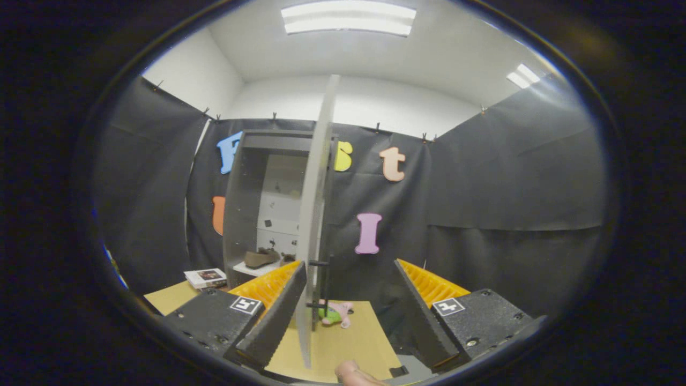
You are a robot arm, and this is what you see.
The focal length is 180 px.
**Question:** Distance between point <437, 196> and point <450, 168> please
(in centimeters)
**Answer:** ~21.5 centimeters

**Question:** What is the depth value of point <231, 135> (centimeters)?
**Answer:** ~99.5 centimeters

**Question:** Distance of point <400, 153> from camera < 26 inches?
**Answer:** no

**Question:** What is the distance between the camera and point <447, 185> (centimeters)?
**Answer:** ~91.0 centimeters

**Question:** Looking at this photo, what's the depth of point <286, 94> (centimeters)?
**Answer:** ~146.6 centimeters

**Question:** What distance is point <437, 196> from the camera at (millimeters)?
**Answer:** ~986 millimeters

